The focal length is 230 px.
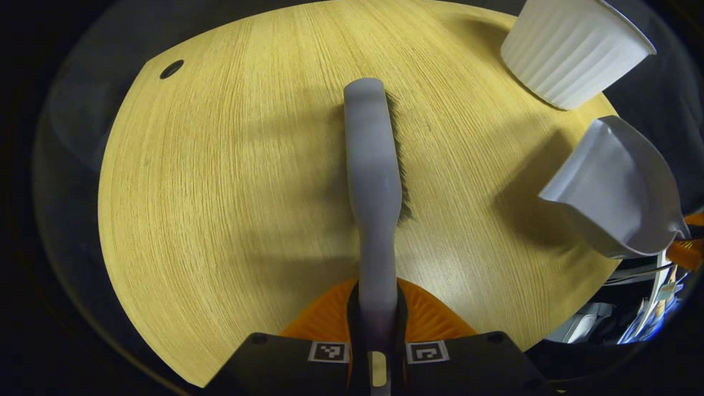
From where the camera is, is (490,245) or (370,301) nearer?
(370,301)

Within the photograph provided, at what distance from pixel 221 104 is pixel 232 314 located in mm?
218

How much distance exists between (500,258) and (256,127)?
0.25 m

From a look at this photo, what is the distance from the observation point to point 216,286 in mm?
155

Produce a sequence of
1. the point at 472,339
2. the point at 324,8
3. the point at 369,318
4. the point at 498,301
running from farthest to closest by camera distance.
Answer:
the point at 324,8 → the point at 498,301 → the point at 369,318 → the point at 472,339

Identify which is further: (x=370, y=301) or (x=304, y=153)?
(x=304, y=153)

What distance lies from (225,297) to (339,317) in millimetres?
117

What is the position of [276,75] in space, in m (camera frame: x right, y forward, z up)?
(-0.081, 0.191, 0.137)

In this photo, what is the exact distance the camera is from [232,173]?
6.85 inches

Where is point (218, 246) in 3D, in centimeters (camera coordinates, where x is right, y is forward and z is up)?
(-10.9, 16.1, -4.7)

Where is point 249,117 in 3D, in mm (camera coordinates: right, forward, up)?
(-96, 183, 80)

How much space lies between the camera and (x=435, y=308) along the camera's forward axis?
0.10 m

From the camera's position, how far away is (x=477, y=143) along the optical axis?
174 millimetres

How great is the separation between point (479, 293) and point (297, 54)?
1.029ft

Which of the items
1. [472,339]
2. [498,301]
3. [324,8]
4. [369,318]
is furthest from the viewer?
[324,8]

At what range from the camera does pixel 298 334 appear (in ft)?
0.27

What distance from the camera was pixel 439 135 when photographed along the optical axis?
0.575 feet

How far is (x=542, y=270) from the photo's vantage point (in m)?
0.15

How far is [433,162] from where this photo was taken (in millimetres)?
170

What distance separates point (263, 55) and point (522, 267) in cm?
35.7

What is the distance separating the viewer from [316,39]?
0.656 feet

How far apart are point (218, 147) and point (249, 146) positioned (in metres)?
0.03

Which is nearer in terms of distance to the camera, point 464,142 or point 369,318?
point 369,318
